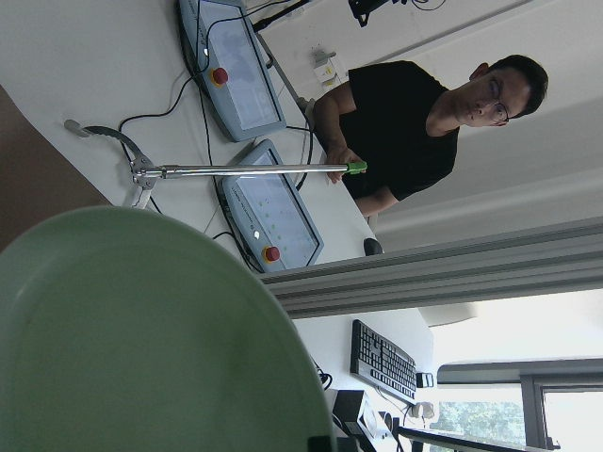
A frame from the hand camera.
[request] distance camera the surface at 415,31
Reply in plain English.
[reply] The distance from the camera to the surface at 415,31 is 2.103 meters.
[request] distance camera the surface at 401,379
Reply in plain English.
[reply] The distance from the camera to the surface at 401,379 is 1.376 meters.
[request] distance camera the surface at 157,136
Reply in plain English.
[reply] The distance from the camera to the surface at 157,136 is 0.732 meters.
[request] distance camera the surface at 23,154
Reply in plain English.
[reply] The distance from the camera to the surface at 23,154 is 0.435 meters.
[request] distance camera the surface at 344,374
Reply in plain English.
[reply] The distance from the camera to the surface at 344,374 is 1.112 meters.
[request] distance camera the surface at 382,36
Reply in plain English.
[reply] The distance from the camera to the surface at 382,36 is 2.153 meters.
